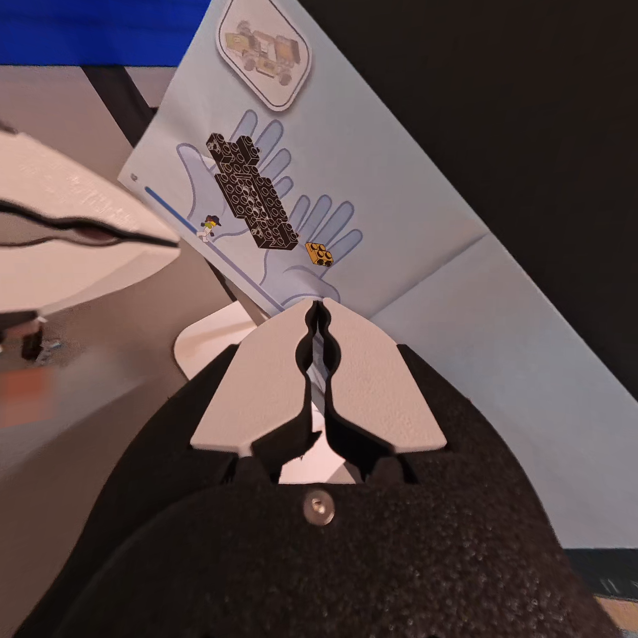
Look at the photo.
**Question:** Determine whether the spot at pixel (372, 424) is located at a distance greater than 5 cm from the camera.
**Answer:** Yes.

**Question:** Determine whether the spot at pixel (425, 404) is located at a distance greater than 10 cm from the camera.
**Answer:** No.

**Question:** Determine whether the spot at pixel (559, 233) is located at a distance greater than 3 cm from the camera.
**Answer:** Yes.

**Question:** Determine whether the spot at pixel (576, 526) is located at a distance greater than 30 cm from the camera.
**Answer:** No.

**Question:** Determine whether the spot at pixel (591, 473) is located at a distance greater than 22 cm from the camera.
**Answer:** No.

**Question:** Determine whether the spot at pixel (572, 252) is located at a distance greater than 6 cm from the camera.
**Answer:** Yes.

